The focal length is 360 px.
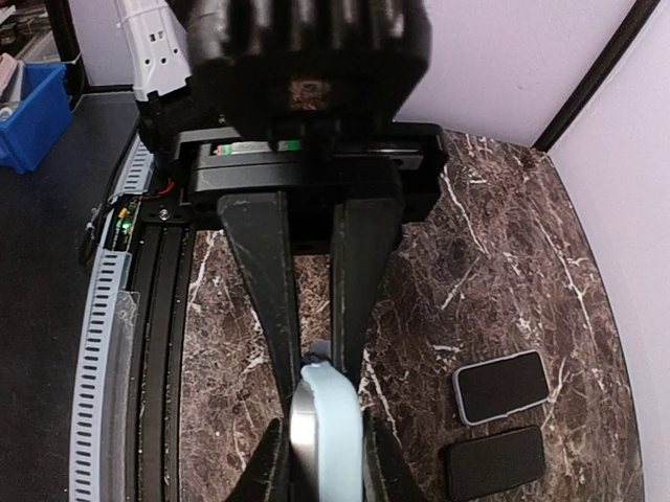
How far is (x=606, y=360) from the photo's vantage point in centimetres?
46.1

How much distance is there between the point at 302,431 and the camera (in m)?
0.081

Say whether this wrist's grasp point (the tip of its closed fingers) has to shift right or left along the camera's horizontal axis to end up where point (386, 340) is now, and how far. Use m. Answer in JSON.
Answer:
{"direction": "right", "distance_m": 0.073}

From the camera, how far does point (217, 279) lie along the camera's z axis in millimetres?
415

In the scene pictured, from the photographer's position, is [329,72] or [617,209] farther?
[617,209]

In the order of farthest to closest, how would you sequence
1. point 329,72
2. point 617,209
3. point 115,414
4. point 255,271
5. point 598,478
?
point 617,209, point 598,478, point 115,414, point 255,271, point 329,72

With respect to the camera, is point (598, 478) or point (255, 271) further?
point (598, 478)

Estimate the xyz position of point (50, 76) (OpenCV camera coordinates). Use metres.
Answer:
(-0.417, -0.266, 0.388)

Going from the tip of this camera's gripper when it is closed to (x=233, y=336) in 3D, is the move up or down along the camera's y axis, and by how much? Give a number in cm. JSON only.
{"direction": "down", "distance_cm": 4.2}

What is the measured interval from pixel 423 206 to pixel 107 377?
369 mm

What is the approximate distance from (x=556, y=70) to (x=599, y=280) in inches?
16.87

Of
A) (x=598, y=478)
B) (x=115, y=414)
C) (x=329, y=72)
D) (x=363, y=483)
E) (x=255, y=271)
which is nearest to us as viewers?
(x=329, y=72)

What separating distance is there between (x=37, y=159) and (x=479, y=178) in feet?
2.465

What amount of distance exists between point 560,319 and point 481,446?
0.256 meters

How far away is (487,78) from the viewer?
1.957 ft

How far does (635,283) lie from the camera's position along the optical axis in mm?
485

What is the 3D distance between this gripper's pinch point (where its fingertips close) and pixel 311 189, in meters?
0.074

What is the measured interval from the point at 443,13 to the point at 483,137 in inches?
10.84

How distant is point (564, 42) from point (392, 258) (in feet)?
1.835

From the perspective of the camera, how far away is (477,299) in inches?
18.51

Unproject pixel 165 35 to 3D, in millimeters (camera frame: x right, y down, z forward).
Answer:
(-169, -230, 307)

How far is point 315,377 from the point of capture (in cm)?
9.4

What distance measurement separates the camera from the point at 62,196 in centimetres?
42.0

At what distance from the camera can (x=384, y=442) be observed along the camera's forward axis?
0.078m

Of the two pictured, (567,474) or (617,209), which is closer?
(567,474)

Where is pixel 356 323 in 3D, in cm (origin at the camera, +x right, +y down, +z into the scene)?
(1.0, 2.2, 11.0)

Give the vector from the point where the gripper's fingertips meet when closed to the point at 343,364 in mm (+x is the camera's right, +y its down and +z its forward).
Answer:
(5, -16, 16)
